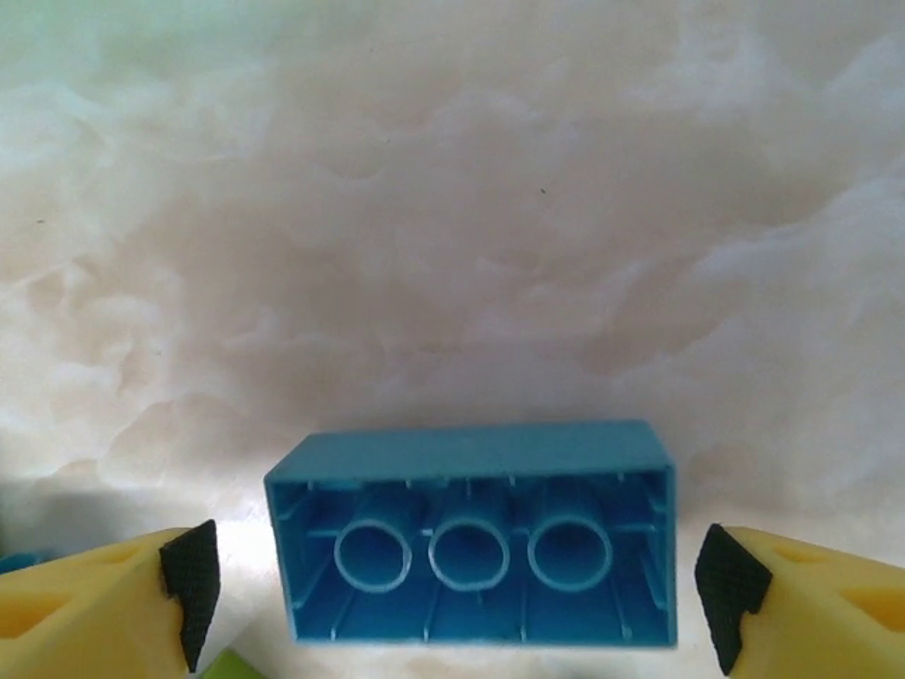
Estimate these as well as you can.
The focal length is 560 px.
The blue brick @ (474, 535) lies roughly 0.5 centimetres from the fingertips.
